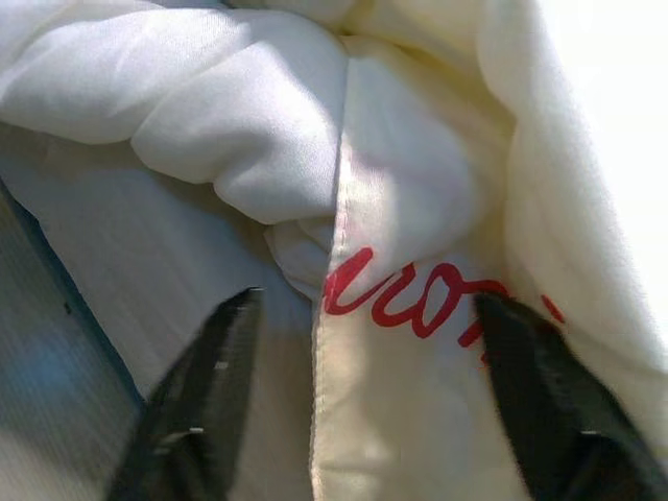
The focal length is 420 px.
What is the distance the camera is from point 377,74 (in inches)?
4.02

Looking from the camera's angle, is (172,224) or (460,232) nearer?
(460,232)

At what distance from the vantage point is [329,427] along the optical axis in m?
0.12

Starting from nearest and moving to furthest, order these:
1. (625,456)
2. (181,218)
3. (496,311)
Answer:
(625,456), (496,311), (181,218)

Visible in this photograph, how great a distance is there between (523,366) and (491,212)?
38mm

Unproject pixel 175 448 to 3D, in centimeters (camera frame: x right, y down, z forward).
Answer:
(-2.5, 3.3, 6.7)

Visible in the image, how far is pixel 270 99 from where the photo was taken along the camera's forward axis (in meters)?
0.10

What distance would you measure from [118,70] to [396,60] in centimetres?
6.9

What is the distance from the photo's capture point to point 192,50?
0.11 metres

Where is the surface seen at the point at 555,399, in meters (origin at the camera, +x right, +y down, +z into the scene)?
(0.040, 0.028, 0.075)

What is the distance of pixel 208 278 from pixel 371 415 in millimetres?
73

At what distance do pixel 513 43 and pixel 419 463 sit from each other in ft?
0.37

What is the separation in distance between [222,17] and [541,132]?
0.09 metres

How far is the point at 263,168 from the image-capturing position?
0.10m

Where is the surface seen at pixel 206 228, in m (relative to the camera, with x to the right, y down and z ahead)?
(-0.045, -0.006, 0.151)

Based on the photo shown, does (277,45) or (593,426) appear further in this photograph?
(277,45)

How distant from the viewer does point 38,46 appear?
106 millimetres

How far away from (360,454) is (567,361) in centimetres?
6.8

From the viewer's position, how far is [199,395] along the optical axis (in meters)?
0.07

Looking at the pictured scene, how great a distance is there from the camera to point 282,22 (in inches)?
4.29

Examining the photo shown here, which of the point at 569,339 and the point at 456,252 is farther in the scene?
the point at 456,252

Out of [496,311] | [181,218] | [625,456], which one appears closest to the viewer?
[625,456]

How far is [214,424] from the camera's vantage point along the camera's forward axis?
7.3 centimetres
